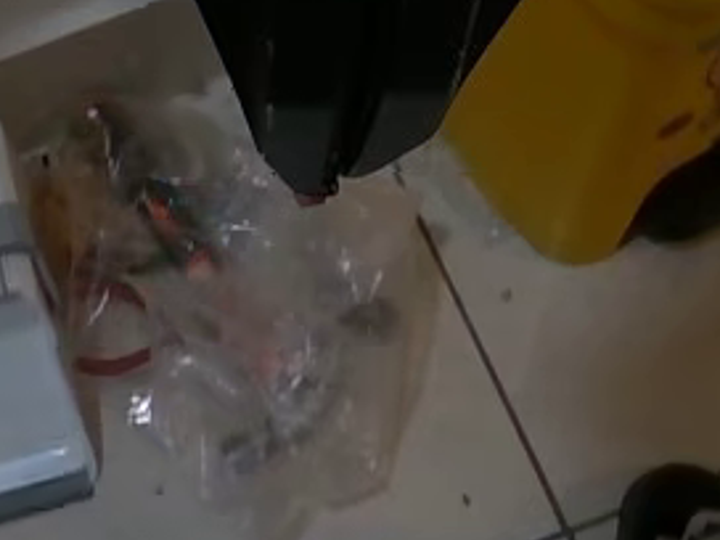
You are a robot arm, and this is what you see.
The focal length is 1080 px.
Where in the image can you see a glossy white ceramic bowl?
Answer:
There isn't a glossy white ceramic bowl in this view.
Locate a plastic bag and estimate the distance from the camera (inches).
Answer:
250,316, 23.8 inches
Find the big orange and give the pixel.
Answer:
I can't spot any big orange.
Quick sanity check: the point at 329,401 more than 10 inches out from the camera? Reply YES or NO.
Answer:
YES
